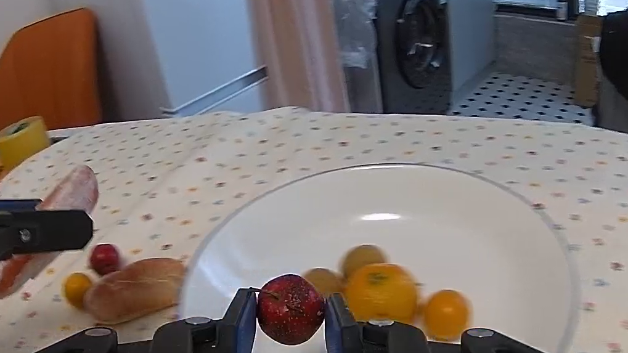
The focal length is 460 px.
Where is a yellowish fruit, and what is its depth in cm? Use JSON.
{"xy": [364, 255], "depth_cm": 25.4}
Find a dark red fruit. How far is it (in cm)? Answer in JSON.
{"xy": [288, 305], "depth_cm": 13.4}
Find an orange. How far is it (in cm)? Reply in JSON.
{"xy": [381, 289], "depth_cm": 21.8}
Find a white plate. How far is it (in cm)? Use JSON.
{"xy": [456, 230], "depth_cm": 27.5}
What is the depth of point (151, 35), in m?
0.973
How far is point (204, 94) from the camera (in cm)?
112.9
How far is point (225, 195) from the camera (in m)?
0.394
